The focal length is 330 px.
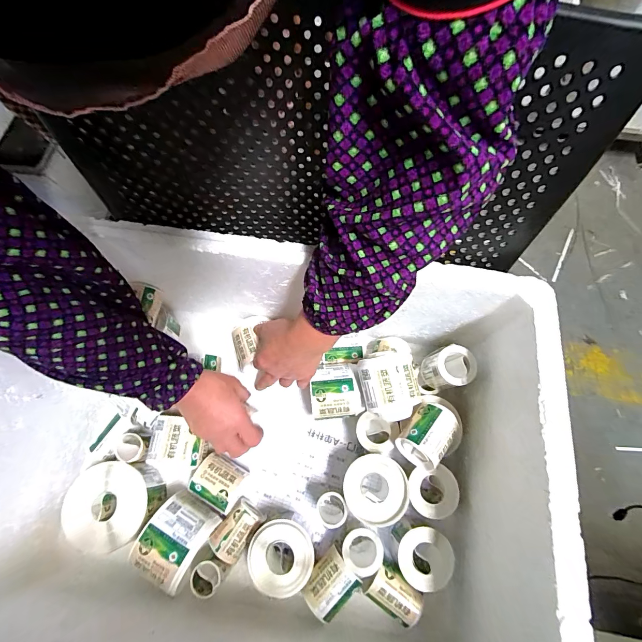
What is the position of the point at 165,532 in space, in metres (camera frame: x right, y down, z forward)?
(-0.171, 0.234, 0.367)

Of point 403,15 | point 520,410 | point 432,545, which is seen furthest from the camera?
point 432,545

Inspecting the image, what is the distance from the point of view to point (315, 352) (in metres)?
0.366

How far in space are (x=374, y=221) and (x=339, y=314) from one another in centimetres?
9.1

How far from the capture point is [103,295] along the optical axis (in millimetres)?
334

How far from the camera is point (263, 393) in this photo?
0.497 metres

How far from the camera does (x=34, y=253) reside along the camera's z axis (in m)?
0.239

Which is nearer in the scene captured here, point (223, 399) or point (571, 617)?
point (571, 617)

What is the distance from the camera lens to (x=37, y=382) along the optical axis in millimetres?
363

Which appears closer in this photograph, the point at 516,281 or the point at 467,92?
the point at 467,92

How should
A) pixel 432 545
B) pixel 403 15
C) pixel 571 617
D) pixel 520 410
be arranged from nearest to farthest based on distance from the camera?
pixel 403 15, pixel 571 617, pixel 520 410, pixel 432 545

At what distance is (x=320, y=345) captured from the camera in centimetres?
35.8

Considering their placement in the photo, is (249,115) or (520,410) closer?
(249,115)

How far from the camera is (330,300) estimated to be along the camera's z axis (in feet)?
0.994

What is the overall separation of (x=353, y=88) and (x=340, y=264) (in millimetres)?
123

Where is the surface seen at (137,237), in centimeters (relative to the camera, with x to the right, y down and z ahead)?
(-19.4, -8.8, 35.1)

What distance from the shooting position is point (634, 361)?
100.2 centimetres

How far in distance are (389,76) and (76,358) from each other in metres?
0.321

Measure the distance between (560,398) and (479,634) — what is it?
25.7 centimetres

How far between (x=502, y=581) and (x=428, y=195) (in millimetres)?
359

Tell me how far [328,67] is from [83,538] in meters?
0.544

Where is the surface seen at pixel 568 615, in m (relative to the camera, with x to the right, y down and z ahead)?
(0.178, 0.212, 0.239)

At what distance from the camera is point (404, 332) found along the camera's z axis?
47.3cm
